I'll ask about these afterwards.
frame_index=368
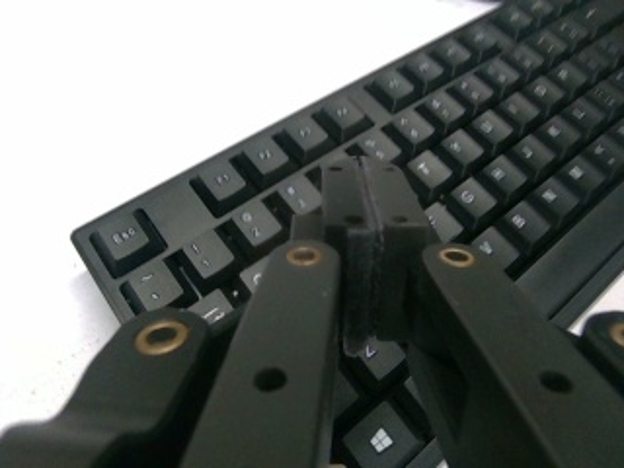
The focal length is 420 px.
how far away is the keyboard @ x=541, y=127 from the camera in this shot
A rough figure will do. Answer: 0.17 metres
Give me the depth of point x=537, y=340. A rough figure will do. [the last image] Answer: 0.06 metres
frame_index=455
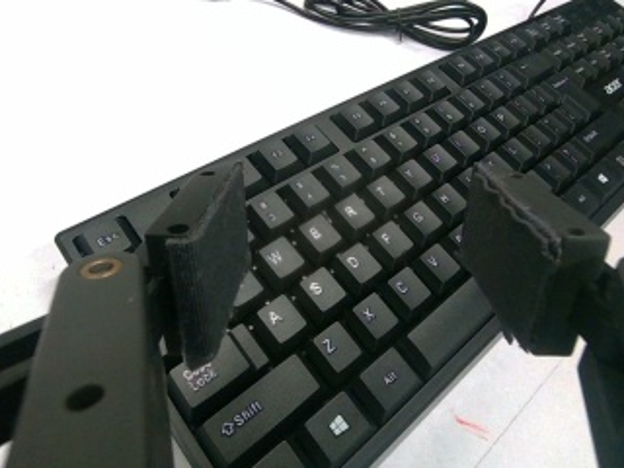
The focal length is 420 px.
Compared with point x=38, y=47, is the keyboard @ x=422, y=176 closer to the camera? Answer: Yes
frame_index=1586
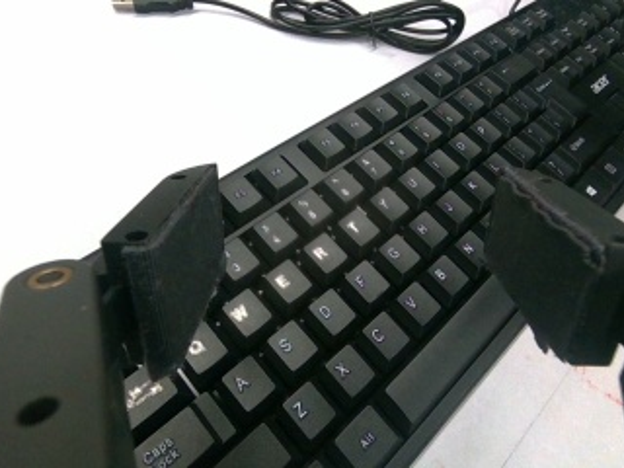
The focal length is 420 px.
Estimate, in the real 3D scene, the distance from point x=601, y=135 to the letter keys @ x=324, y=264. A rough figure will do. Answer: 0.18 metres
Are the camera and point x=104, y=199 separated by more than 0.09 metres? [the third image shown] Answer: Yes
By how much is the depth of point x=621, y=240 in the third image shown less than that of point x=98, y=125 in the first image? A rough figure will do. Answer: 0.11 metres
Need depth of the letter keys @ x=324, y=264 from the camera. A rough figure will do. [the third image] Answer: 0.16 metres
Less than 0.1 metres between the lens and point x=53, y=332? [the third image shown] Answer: Yes
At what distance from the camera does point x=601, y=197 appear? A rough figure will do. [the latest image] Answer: 0.20 metres
